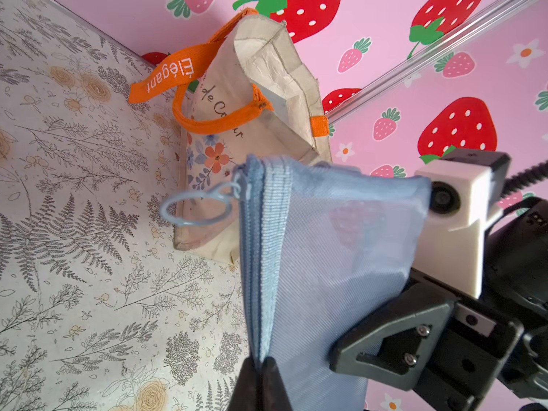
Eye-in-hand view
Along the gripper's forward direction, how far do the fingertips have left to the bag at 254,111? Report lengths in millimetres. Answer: 236 millimeters
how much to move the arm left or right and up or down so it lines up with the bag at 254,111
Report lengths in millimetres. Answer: left by 9 millimeters, then up by 72 millimeters
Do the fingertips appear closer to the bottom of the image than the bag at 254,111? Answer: yes
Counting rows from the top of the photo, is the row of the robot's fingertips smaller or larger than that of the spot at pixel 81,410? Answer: smaller
